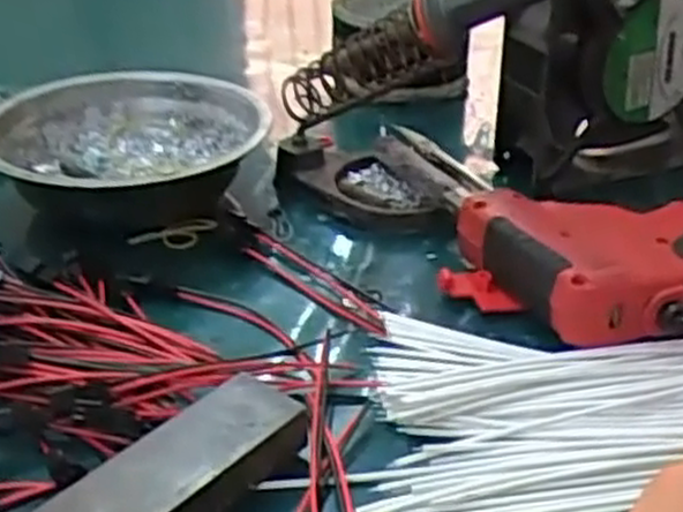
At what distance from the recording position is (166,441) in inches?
10.62

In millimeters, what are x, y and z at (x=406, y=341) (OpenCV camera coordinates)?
(24, 31, 338)

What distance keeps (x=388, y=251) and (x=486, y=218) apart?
0.188ft

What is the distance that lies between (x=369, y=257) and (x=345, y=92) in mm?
82

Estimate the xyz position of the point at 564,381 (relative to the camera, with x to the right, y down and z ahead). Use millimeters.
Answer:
(74, 42, 306)

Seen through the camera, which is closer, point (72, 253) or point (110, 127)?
point (72, 253)

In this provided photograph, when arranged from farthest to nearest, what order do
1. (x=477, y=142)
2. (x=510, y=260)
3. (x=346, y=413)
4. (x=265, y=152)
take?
1. (x=477, y=142)
2. (x=265, y=152)
3. (x=510, y=260)
4. (x=346, y=413)

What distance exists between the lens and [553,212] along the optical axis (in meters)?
0.363

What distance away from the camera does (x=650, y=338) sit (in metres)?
0.327

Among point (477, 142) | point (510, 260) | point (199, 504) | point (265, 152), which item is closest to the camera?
point (199, 504)

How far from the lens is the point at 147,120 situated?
0.489 meters

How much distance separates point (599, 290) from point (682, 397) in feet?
0.147

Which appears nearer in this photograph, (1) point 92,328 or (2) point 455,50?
(1) point 92,328

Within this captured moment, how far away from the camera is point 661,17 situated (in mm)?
406

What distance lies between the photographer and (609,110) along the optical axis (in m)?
0.434

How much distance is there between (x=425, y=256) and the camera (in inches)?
15.64

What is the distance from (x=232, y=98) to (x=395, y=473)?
251 millimetres

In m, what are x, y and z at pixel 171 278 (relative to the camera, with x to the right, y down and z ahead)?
(-0.069, 0.009, 0.379)

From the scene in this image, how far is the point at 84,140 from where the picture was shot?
0.478 m

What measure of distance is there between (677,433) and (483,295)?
0.096 metres

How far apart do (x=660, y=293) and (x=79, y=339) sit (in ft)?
0.667

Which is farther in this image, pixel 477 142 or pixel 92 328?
pixel 477 142

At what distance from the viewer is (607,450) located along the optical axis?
0.930 ft
